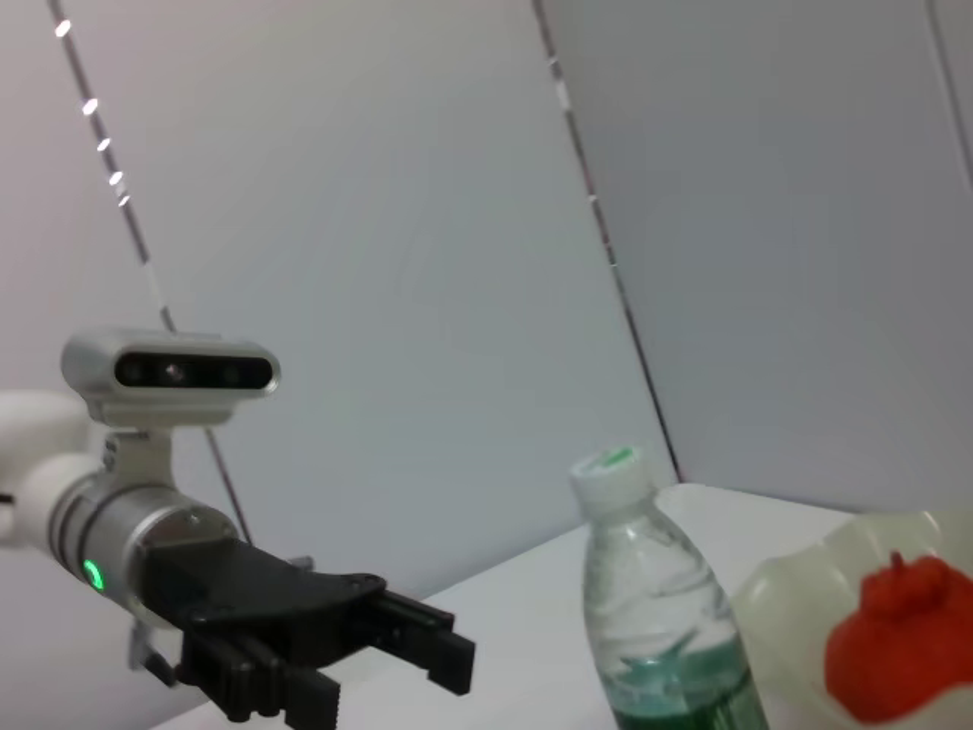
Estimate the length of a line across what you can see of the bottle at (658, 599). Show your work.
True size ≈ 5.5 cm
Opposite edges: (585, 622), (716, 581)
Apparent size = √((716 − 585)² + (622 − 581)²) = 137 px
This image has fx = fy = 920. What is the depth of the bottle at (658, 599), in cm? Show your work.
Distance = focal length × true size / apparent size = 920 × 5.5 / 137 = 36.9 cm
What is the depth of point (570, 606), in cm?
71.5
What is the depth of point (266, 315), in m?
0.811
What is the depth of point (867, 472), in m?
0.687
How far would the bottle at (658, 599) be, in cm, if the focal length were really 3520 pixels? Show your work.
Distance = focal length × true size / apparent size = 3520 × 5.5 / 137 = 141.3 cm
